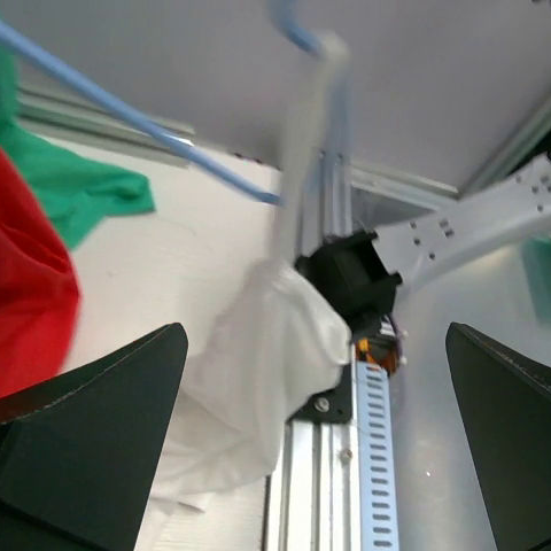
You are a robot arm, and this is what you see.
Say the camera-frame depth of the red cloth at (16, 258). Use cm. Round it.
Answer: About 33 cm.
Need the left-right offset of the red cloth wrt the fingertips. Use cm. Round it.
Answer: Left by 22 cm.
